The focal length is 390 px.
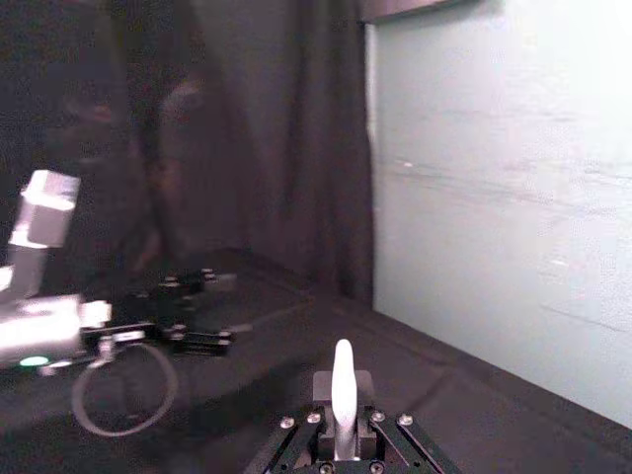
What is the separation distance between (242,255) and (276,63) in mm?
419

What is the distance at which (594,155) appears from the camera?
0.60m

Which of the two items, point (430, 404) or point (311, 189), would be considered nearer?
point (430, 404)

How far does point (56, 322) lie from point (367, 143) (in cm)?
71.6

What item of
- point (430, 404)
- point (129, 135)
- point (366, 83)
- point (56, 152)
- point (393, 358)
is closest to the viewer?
point (430, 404)

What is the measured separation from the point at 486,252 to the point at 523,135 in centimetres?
23.1

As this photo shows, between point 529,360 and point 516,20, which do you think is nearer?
point 516,20

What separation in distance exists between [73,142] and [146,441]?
55.6 cm

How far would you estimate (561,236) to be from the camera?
2.166 ft

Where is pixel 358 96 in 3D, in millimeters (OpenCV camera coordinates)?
(97, -315, 863)

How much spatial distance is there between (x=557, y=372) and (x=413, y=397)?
1.502 feet

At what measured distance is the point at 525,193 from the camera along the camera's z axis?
68.8 centimetres

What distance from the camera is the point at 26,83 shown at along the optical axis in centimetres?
63.3

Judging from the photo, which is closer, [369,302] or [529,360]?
[529,360]

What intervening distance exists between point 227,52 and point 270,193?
1.003 ft

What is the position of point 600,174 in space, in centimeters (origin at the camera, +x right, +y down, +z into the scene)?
(44.3, -9.9, 59.8)

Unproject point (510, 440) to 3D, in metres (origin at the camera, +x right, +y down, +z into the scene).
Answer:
(0.185, 0.193, 0.366)

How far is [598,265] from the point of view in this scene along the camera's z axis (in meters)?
0.63

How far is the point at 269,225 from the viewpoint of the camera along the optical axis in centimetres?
92.9

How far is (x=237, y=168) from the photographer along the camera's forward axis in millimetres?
864

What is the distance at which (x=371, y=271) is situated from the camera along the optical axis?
0.98m

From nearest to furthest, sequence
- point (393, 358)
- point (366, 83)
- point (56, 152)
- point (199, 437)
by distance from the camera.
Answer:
point (199, 437) → point (393, 358) → point (56, 152) → point (366, 83)

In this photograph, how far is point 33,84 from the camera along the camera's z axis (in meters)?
0.64
